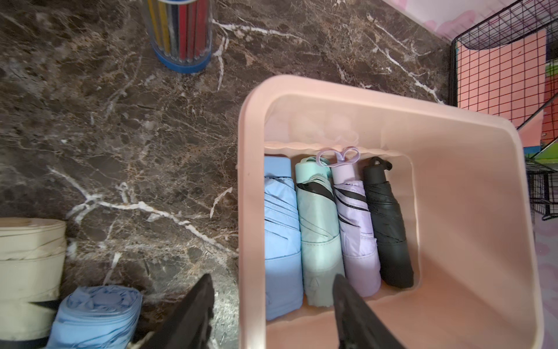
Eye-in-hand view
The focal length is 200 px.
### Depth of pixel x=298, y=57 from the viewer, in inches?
The camera is 11.6 in from pixel x=298, y=57.

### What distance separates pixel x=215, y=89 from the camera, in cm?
25.0 cm from the camera.

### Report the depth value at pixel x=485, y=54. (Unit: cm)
Looks like 41.9 cm.

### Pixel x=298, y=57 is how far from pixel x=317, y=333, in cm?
Close to 33.2 cm.

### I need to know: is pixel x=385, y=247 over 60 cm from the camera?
no

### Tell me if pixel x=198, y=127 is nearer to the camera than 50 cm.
yes

